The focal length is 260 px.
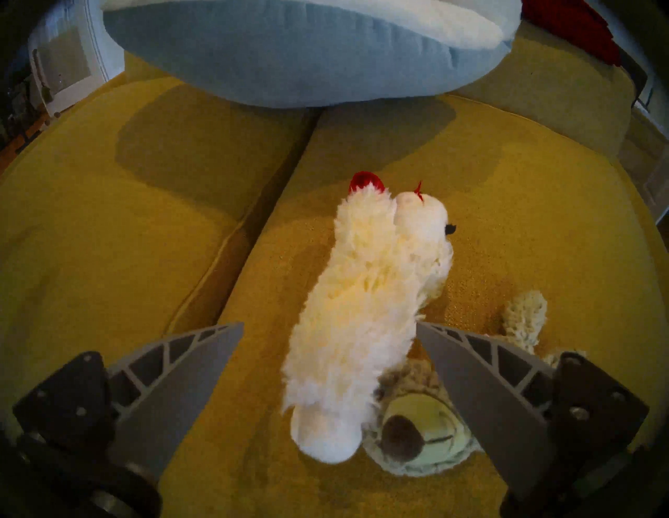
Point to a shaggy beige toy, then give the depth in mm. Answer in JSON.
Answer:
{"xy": [416, 433], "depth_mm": 92}

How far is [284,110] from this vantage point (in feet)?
1.156

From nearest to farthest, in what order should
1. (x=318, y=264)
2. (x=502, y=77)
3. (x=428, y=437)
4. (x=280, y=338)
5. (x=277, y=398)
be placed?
1. (x=428, y=437)
2. (x=277, y=398)
3. (x=280, y=338)
4. (x=318, y=264)
5. (x=502, y=77)

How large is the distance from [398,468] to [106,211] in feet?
1.020

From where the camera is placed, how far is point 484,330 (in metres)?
0.166

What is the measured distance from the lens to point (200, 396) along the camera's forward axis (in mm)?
78

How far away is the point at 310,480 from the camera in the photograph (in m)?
0.124

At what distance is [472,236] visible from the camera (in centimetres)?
21.1

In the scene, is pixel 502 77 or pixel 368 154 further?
pixel 502 77

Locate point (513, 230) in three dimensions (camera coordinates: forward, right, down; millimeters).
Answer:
(217, 168, -24)

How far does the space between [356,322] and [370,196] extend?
7.3 cm

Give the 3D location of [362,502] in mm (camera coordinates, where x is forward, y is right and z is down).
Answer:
(116, 18, 134)

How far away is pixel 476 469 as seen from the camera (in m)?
0.121

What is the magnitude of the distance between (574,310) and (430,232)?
0.509 ft

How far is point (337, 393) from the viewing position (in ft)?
0.296

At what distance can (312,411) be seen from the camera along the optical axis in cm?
9.0

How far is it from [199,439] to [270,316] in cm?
9.1

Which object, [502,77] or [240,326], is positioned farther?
[502,77]

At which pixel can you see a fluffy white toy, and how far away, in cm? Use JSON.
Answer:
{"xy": [362, 297], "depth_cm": 11.5}
